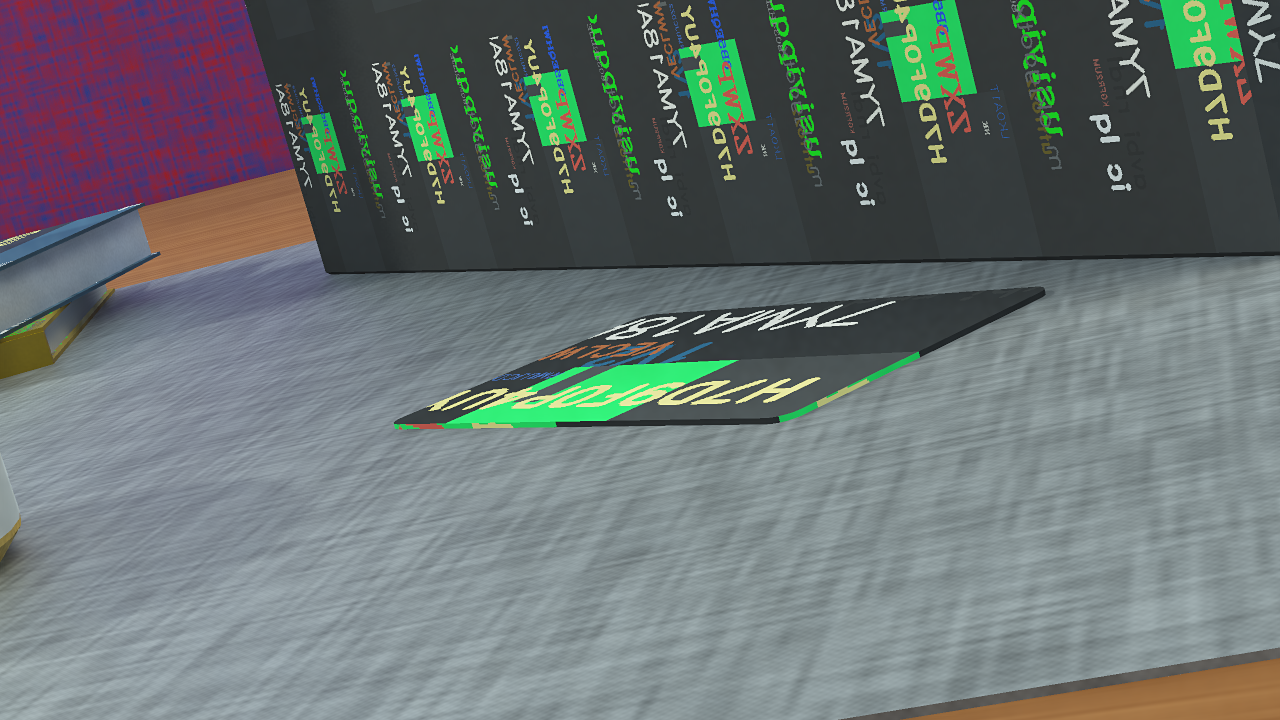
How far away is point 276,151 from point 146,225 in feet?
0.411

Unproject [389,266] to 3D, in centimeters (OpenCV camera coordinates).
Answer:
(-5.9, -2.2, 52.4)

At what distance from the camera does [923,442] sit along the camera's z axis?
243 millimetres

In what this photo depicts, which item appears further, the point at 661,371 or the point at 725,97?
the point at 725,97

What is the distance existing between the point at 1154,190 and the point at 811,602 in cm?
12.3

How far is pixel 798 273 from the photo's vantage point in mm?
372

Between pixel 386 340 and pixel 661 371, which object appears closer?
pixel 661 371

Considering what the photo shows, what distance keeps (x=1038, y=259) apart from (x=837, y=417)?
0.074 meters

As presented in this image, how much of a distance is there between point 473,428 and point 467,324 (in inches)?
3.92

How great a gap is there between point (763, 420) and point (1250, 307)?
5.9 centimetres

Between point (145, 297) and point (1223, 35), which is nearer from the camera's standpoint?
point (1223, 35)

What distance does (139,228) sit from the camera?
2.083ft

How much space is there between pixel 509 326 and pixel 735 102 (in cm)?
5.9

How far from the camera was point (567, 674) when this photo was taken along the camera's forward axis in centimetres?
19.8

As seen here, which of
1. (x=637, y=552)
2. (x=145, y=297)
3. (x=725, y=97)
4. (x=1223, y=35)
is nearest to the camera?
(x=637, y=552)

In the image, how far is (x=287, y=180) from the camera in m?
0.968

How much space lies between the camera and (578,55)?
418 millimetres

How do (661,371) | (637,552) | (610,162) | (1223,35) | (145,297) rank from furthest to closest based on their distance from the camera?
(145,297) > (610,162) > (661,371) > (1223,35) > (637,552)

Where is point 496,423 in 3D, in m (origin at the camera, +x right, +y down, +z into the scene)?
(-0.020, 0.009, 0.313)

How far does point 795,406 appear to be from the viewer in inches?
10.74

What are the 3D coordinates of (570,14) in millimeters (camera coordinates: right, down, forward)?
(-13, -64, 416)

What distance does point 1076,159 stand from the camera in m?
0.311

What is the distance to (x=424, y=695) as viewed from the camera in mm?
203
